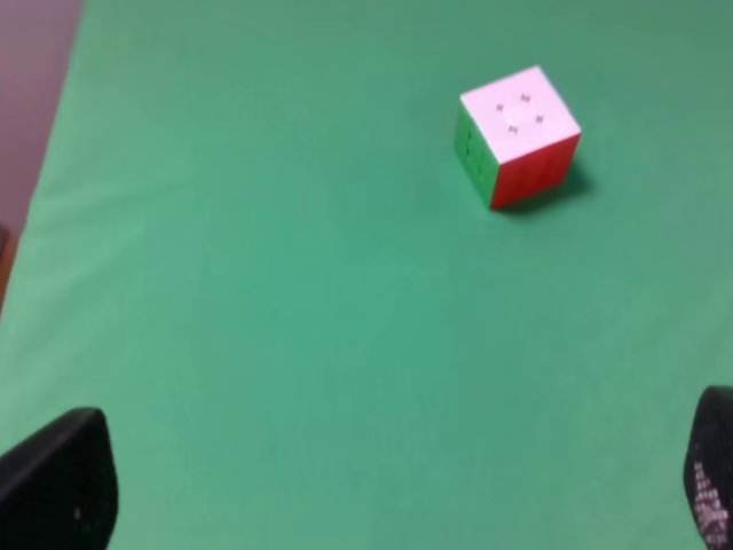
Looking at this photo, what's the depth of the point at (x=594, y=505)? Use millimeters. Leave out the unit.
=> 380
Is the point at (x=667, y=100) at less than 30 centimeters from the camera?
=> No.
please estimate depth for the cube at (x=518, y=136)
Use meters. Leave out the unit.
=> 0.412
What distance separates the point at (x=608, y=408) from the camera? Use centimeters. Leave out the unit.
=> 40.0
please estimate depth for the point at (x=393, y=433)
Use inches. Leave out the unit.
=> 15.7
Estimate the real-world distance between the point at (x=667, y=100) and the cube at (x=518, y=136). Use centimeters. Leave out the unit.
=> 14.4
